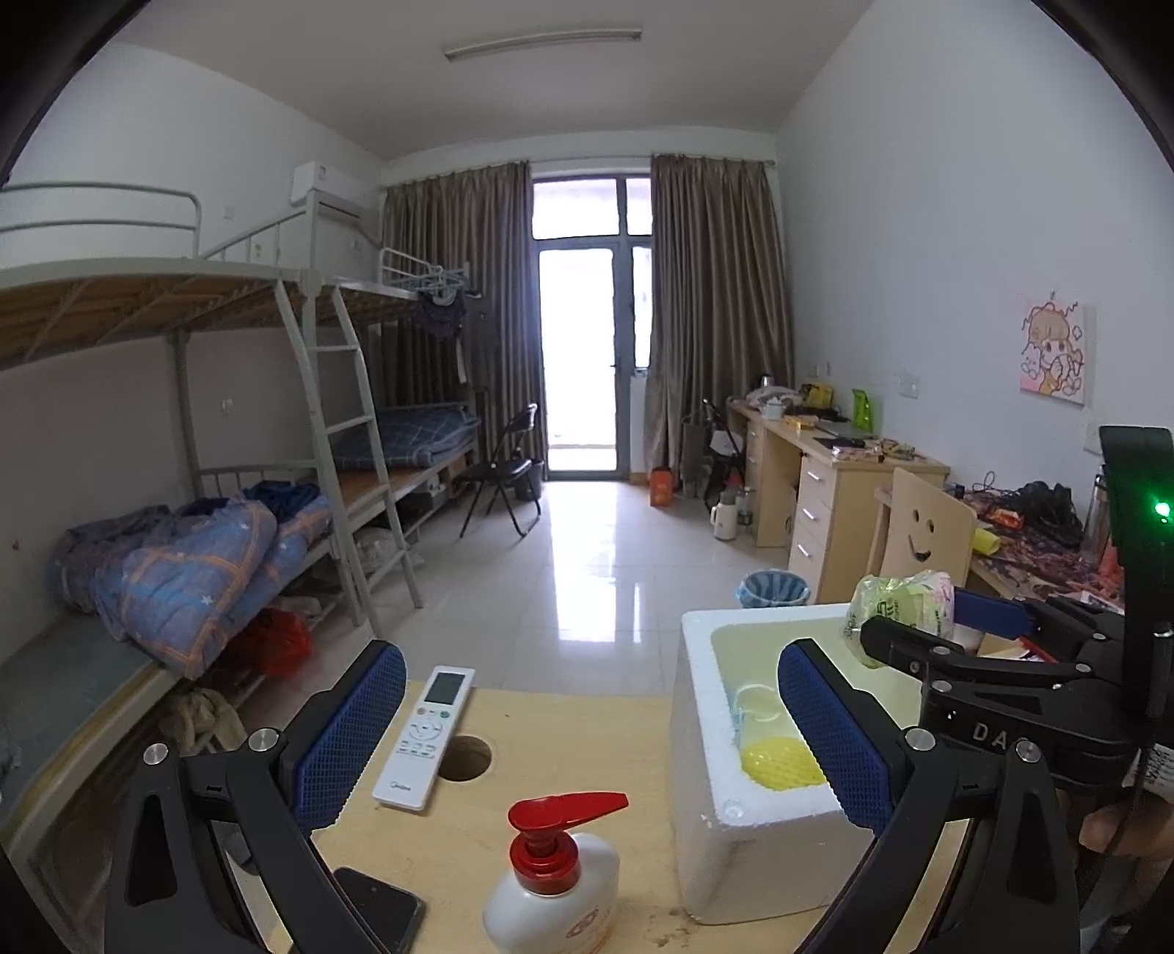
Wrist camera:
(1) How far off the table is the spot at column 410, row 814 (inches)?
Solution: 0.0 inches
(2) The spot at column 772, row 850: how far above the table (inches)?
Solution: 5.4 inches
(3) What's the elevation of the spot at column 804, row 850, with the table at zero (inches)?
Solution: 5.1 inches
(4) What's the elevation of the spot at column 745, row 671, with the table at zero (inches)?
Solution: 4.8 inches
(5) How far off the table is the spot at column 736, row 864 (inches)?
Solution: 5.0 inches
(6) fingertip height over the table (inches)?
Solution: 10.3 inches
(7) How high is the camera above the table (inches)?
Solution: 13.4 inches
